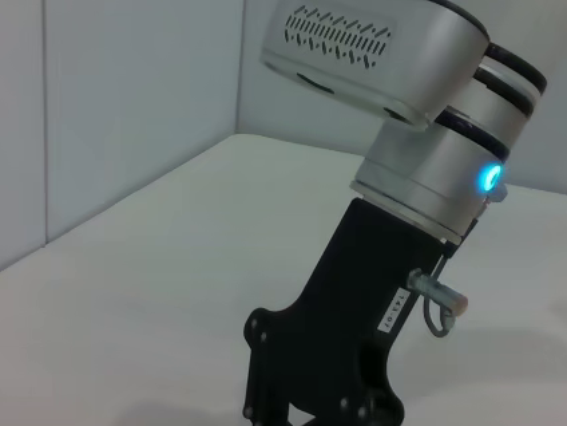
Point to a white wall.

(55, 60)

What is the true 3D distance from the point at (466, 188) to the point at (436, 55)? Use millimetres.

67

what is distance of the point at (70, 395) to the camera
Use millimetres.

487

